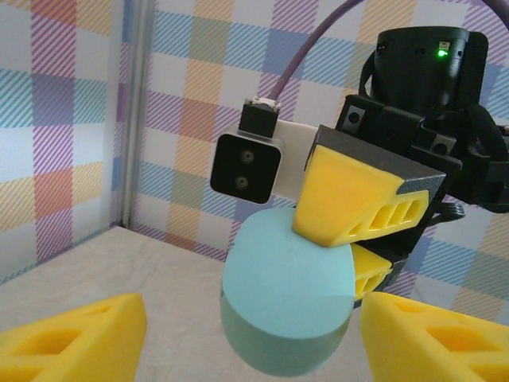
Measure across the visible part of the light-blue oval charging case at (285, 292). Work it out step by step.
Real span ≈ 3.7 cm
Endpoints: (223, 273), (351, 312)
Span in pixels = sqrt((351 - 223)^2 + (312 - 273)^2) = 134 px
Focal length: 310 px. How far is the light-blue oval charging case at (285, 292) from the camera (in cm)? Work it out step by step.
Depth = focal length * real span / span in pixels = 310 * 3.7 / 134 = 8.6 cm
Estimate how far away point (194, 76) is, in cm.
71.8
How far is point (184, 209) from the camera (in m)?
0.808
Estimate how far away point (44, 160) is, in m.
0.568
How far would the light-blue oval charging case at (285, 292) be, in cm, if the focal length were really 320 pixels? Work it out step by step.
Depth = focal length * real span / span in pixels = 320 * 3.7 / 134 = 8.8 cm
